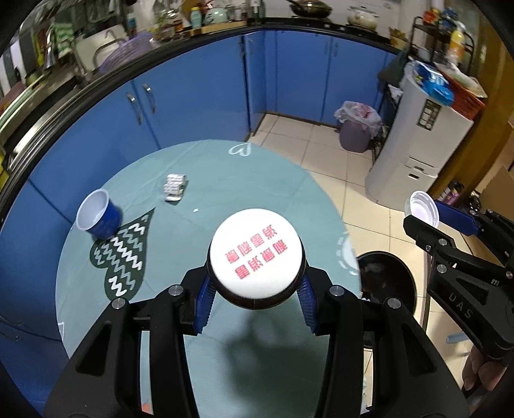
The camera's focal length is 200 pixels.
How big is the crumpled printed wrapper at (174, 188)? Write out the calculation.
Physical size ≈ 4.8 cm
Endpoints: (173, 202), (176, 174)
Size in pixels = sqrt((176 - 173)^2 + (202 - 174)^2) = 28 px
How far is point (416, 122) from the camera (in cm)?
56.3
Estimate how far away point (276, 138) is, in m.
1.369
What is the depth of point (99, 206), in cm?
29.8
